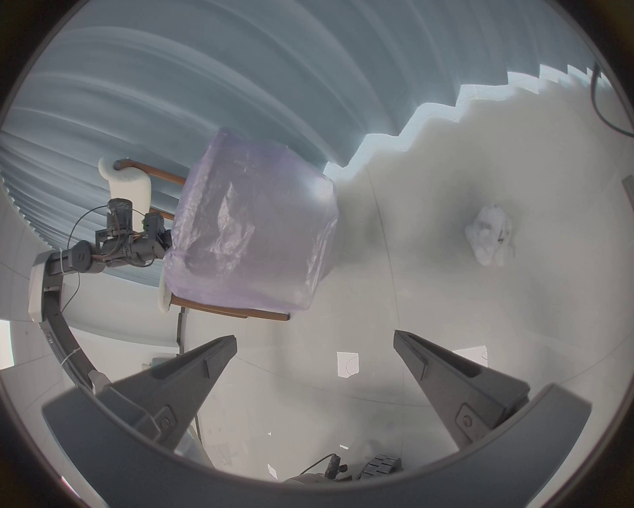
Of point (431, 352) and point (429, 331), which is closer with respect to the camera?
point (431, 352)

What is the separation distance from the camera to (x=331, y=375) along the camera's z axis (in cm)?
43.1

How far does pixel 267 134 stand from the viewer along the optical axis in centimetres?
47.0

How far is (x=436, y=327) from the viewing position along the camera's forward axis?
294mm

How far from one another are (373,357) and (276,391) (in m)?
0.466

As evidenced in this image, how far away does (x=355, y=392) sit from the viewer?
1.203 ft

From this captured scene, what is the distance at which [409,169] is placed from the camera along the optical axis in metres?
0.428

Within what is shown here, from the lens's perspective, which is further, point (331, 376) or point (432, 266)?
point (331, 376)

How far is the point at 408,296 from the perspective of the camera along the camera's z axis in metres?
0.360

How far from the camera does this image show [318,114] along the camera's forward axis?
415 millimetres

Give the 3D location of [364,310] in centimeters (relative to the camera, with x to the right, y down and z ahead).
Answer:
(12.9, 14.7, 42.8)

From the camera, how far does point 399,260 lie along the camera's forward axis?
15.81 inches

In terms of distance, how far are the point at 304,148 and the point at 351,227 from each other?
34.1cm

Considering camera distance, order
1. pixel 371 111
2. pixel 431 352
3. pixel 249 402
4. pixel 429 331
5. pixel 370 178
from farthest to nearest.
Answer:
pixel 249 402 > pixel 370 178 > pixel 371 111 > pixel 429 331 > pixel 431 352

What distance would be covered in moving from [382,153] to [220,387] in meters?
1.669

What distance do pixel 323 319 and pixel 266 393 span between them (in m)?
0.476

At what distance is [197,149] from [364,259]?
68.8 centimetres

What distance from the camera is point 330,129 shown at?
0.460 m

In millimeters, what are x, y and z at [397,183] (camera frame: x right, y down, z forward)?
(240, -208, 452)

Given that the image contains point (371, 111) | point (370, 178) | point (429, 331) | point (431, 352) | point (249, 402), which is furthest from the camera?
point (249, 402)

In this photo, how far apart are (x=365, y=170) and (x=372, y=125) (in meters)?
0.157

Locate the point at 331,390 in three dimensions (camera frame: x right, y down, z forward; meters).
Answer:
(0.044, 0.397, 0.414)

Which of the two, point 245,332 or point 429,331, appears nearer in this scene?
point 429,331
